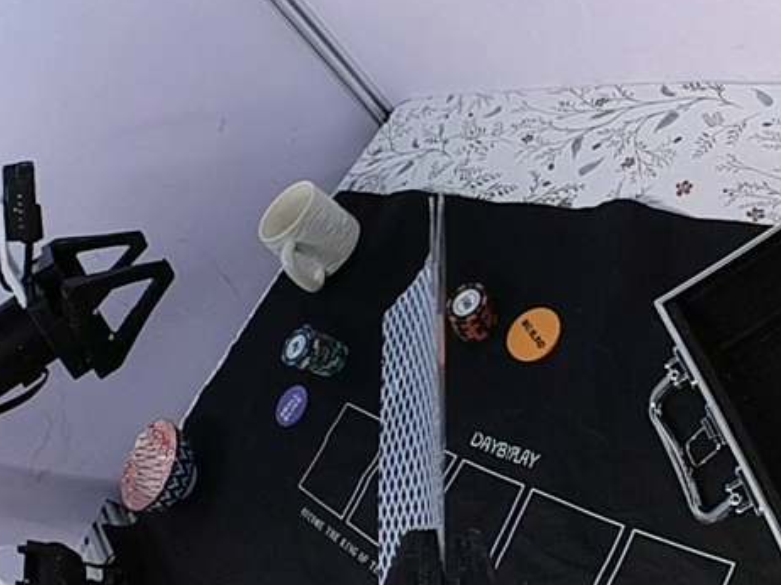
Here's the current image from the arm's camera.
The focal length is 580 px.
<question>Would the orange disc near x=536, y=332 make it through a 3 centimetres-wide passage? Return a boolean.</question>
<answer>false</answer>
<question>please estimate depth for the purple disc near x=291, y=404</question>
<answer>0.580 metres</answer>
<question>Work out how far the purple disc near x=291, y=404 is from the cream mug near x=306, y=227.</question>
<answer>0.198 metres</answer>
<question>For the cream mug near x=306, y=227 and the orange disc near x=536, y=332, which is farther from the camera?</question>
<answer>the cream mug</answer>
